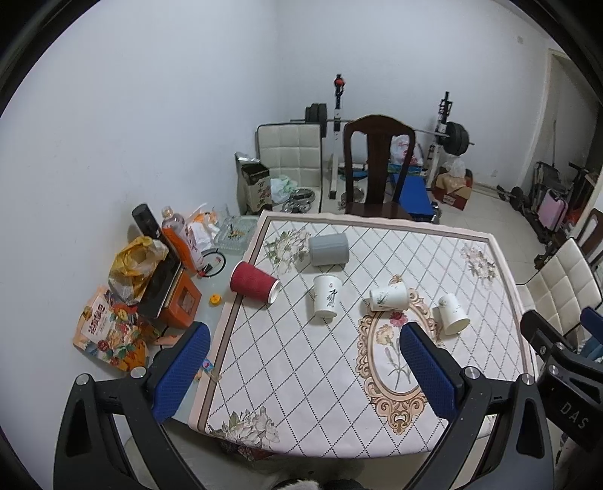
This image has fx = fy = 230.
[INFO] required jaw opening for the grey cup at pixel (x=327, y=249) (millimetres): 105
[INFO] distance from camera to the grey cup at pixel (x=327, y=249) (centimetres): 60.3
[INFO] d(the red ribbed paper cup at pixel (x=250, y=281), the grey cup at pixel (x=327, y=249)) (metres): 0.215
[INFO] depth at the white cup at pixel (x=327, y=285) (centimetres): 53.7
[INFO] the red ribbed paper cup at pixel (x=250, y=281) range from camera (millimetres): 551
